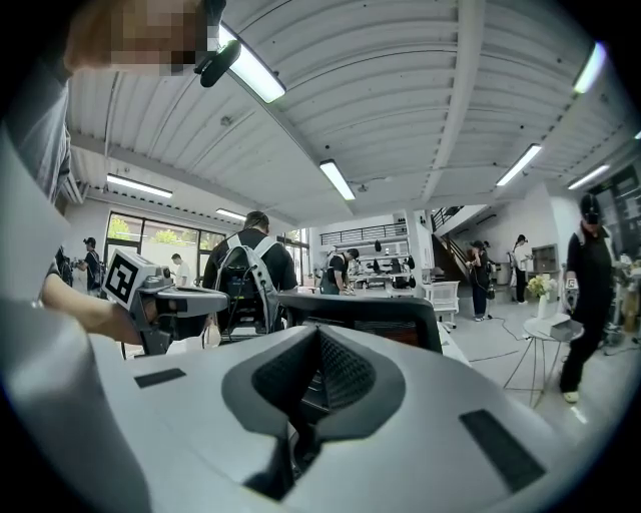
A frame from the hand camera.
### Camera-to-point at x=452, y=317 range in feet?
7.0 feet.

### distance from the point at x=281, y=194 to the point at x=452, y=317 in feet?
14.0 feet.

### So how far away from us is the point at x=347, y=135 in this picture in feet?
5.5 feet.

